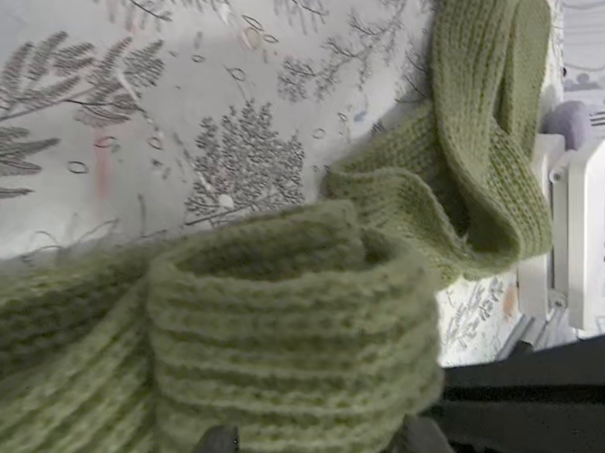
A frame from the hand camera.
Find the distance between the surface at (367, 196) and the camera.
Approx. 0.233 meters
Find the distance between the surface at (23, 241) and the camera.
Approx. 0.136 meters
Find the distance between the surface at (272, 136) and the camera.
Approx. 0.202 meters
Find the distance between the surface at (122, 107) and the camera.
Approx. 0.150 meters
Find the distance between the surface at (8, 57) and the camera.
Approx. 0.124 meters
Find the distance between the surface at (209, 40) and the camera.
Approx. 0.170 meters
